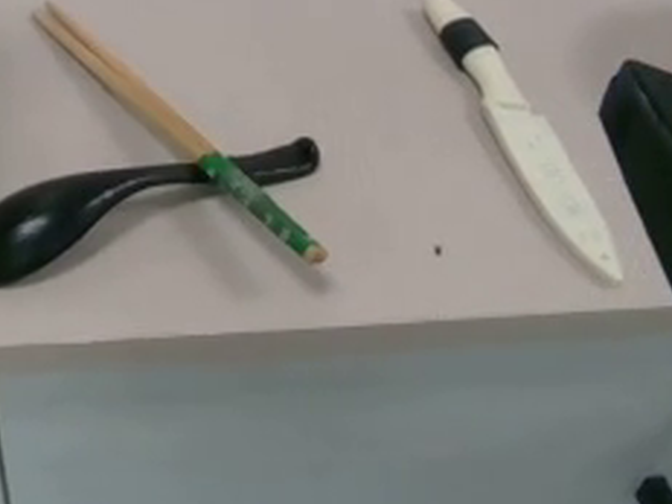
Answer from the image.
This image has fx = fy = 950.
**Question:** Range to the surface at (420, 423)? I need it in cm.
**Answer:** Roughly 47.3 centimetres.

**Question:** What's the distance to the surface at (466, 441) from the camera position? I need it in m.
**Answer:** Roughly 0.494 metres.

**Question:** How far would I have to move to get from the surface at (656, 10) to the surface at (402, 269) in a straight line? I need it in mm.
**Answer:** Around 279 millimetres.

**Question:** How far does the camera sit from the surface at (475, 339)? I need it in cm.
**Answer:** 40.4 centimetres.

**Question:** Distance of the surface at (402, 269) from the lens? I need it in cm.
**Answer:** It's about 40.9 centimetres away.

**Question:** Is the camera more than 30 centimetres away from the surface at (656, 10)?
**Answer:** yes

